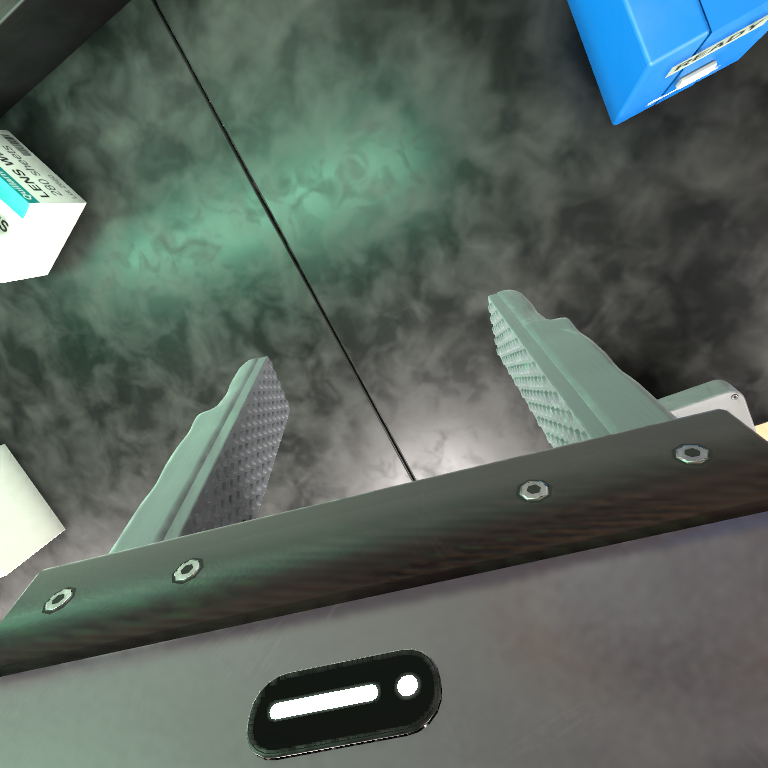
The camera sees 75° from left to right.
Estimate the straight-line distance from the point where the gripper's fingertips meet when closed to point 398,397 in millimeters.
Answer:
375

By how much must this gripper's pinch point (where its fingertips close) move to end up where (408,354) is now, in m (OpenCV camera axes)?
(0.026, -0.021, 0.354)

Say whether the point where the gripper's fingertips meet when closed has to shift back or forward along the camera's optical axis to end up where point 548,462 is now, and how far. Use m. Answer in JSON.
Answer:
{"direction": "back", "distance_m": 0.114}

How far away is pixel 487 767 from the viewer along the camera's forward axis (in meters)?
0.040

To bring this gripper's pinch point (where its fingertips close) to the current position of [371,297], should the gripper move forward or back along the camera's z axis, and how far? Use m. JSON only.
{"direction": "forward", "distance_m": 0.340}

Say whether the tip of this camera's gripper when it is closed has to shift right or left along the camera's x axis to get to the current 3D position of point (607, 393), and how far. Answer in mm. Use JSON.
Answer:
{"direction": "right", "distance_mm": 45}

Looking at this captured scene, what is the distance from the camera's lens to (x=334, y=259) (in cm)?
52.0

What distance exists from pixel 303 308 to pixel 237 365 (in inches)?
4.38

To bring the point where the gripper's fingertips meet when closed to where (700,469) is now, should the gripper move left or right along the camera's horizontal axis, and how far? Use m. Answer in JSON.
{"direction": "right", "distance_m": 0.040}

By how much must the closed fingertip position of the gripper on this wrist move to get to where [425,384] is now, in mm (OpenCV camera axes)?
(45, 11, 362)

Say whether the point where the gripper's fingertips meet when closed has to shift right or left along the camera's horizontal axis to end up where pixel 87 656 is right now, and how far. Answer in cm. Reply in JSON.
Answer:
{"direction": "left", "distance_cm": 3.8}

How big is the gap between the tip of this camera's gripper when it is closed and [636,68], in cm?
28.7

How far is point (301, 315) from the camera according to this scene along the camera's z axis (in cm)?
54.9

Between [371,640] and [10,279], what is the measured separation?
655mm

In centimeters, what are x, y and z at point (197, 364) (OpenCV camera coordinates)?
(-22.2, -2.3, 59.7)

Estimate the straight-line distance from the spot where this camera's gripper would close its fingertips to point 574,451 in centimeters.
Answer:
11.8

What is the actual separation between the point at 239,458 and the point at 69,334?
23.67 inches

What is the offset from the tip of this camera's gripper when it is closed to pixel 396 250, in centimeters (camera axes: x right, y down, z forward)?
(1.3, -12.4, 31.8)

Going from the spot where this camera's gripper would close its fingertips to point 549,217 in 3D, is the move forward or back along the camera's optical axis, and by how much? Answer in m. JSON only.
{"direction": "forward", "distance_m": 0.280}

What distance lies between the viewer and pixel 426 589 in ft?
0.189
